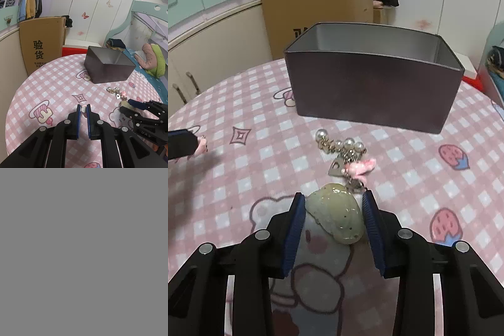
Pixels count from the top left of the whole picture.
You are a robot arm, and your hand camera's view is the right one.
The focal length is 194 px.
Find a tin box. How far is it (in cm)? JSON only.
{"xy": [373, 89], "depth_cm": 14.3}
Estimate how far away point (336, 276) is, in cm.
9.9
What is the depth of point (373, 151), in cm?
15.4
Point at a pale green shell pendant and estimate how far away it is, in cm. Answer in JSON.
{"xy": [337, 216], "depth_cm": 11.4}
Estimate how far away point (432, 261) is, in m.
0.058
